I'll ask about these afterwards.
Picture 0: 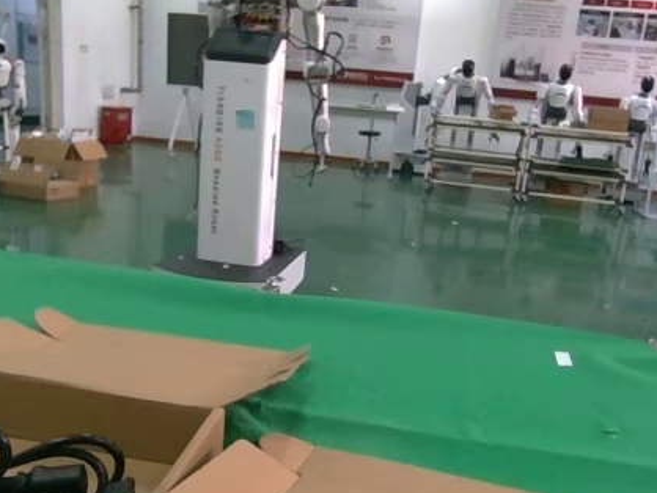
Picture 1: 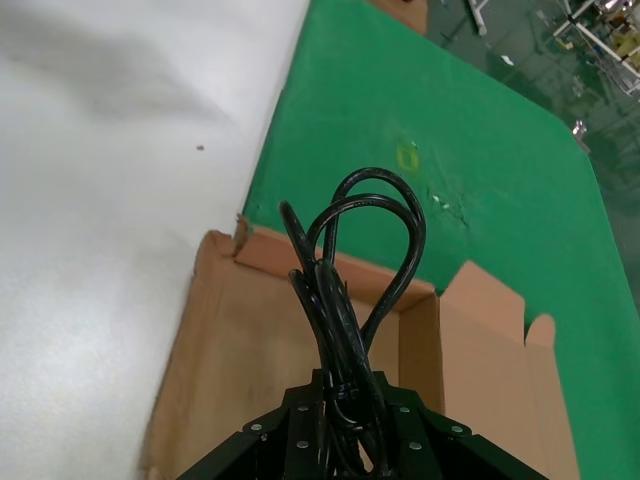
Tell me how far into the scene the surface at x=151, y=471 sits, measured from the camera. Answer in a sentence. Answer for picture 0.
The camera sees the surface at x=151, y=471 at a depth of 45.1 cm.
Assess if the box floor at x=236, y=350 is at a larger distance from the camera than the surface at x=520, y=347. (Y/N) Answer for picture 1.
N
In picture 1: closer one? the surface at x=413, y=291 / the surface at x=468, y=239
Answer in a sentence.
In the comparison between the surface at x=413, y=291 and the surface at x=468, y=239, the closer to the camera is the surface at x=413, y=291.
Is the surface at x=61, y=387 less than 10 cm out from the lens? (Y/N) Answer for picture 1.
N
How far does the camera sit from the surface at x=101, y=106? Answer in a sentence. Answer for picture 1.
The camera sees the surface at x=101, y=106 at a depth of 34.9 cm.
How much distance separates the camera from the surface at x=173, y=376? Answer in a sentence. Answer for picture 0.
The range from the camera to the surface at x=173, y=376 is 54.0 cm.
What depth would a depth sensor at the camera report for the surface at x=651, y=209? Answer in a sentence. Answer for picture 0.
As far as I can tell, the surface at x=651, y=209 is 552.1 cm from the camera.
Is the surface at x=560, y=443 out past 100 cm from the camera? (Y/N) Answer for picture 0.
N
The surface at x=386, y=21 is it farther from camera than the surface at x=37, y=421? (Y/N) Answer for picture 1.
Y
